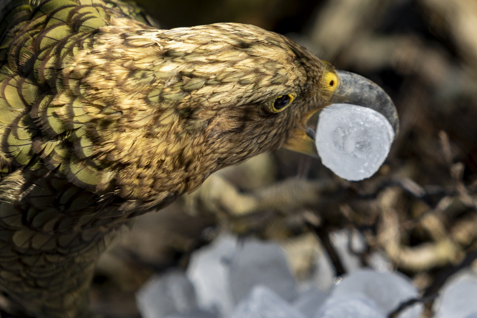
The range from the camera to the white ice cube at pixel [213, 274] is 42.4 cm.
